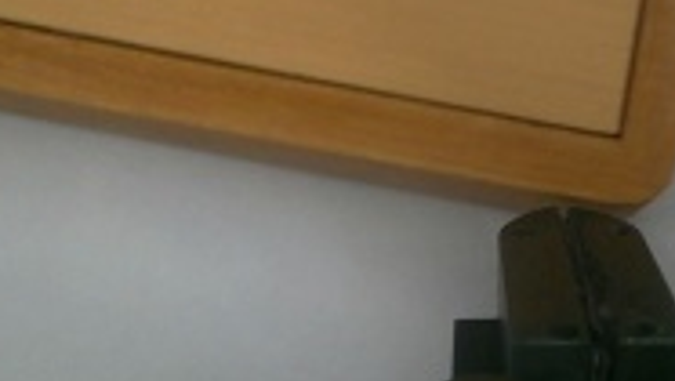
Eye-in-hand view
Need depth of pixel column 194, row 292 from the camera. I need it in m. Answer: The camera is 0.131 meters from pixel column 194, row 292.
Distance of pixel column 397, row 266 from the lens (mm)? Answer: Depth: 126 millimeters.
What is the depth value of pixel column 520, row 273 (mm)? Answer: 86 millimeters, roughly.
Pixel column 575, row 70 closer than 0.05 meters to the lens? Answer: No.
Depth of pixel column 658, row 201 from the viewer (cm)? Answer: It's about 12.1 centimeters away.
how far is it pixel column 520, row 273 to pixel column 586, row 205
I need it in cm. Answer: Somewhere around 3.3 centimeters.
